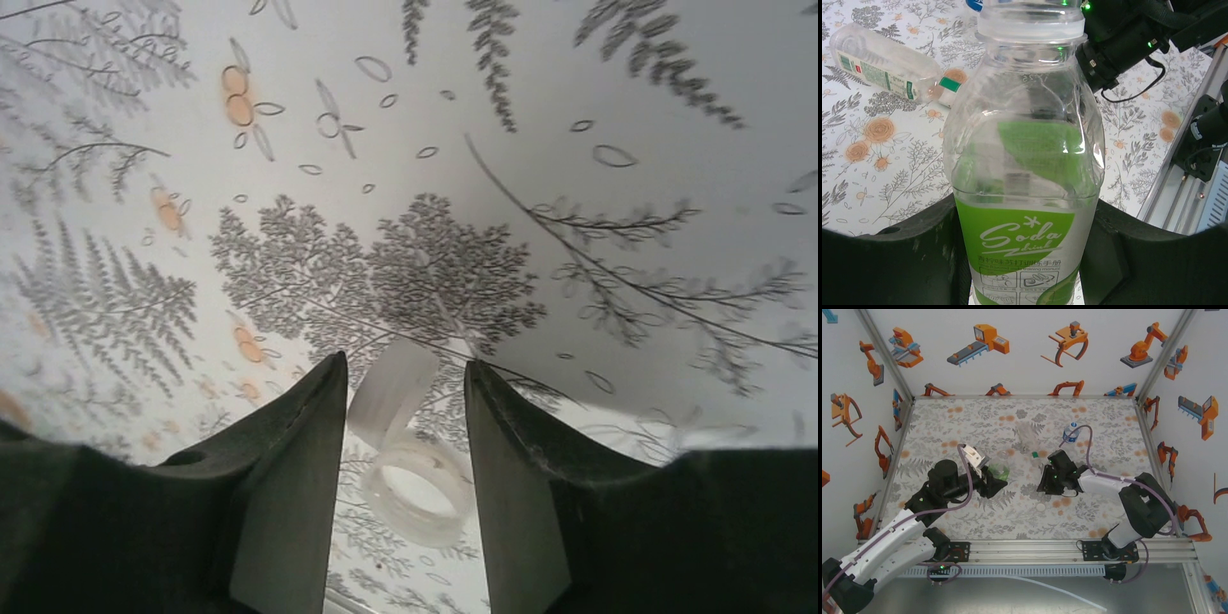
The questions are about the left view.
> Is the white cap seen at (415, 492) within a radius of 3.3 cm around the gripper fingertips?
No.
